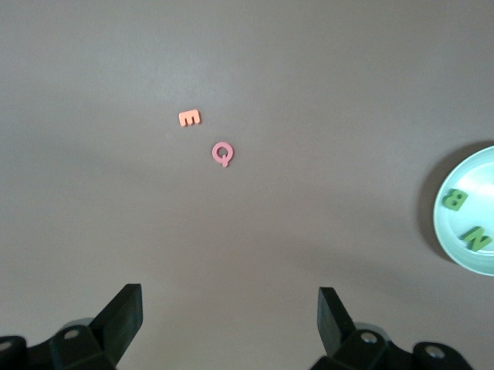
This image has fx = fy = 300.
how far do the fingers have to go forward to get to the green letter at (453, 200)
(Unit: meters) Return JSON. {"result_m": 0.287}
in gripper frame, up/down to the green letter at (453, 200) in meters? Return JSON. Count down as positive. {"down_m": -0.018}
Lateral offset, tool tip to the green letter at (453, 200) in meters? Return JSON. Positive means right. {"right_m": 0.318}
